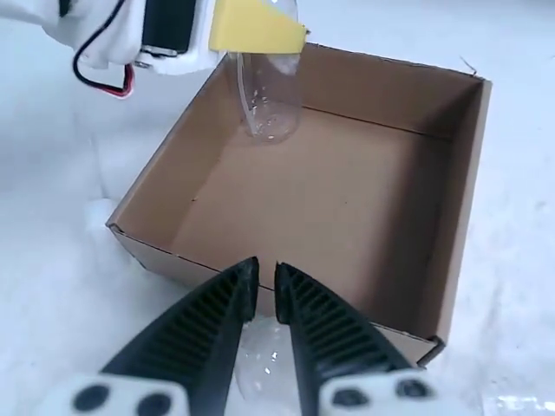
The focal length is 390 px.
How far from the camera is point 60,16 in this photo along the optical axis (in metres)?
0.14

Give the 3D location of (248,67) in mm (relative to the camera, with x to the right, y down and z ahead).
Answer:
(-15, -83, 241)

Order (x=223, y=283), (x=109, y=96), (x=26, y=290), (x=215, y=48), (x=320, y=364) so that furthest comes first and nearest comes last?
(x=109, y=96) → (x=26, y=290) → (x=215, y=48) → (x=223, y=283) → (x=320, y=364)

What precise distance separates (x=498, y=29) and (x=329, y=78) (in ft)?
0.58

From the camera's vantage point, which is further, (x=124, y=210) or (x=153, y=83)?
(x=153, y=83)

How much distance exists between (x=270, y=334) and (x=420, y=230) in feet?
0.35

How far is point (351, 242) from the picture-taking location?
235 mm

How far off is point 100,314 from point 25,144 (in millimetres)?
157

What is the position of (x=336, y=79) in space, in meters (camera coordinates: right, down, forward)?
(0.041, -0.081, 0.261)

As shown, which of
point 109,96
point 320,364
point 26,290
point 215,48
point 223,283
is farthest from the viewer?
point 109,96

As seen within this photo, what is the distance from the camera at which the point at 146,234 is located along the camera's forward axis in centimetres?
21.8

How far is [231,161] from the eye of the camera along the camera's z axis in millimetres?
272

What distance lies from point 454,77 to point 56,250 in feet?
0.86

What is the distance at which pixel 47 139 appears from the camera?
296mm

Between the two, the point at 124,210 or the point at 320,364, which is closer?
the point at 320,364

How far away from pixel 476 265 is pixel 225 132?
0.580ft

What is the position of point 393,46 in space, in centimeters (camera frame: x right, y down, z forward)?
(9.9, -13.0, 32.9)

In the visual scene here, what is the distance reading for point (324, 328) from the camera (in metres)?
0.10

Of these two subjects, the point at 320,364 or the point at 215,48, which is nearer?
the point at 320,364

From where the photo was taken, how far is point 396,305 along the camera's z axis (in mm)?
215

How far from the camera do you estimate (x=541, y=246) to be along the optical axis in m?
0.23

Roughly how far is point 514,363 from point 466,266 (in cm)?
5.3

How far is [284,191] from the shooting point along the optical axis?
25.7 centimetres
